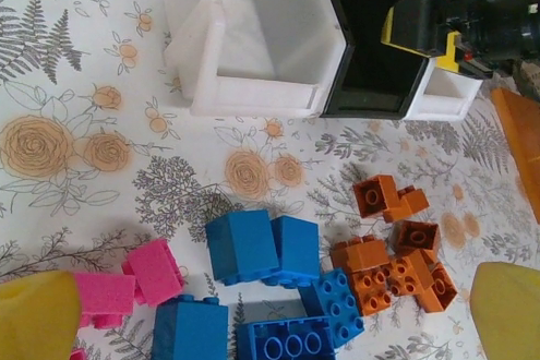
distance camera to the pink square plastic brick at (152, 263) - 9 inches.
